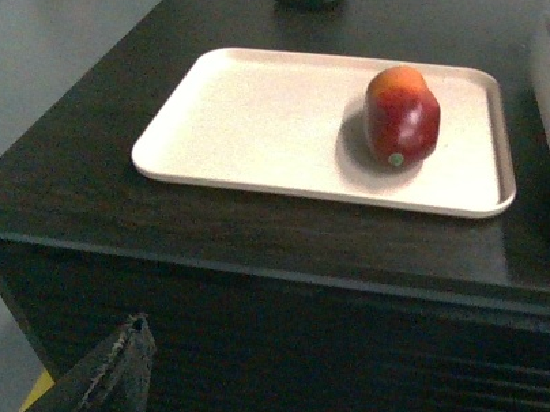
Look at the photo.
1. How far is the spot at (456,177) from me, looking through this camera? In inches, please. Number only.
16.8
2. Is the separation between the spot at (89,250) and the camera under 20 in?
Yes.
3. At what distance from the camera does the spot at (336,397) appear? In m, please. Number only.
0.466
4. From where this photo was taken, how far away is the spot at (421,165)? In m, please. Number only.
0.441
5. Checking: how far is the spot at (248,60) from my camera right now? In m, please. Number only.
0.591
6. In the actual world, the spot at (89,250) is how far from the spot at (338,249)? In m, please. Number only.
0.189
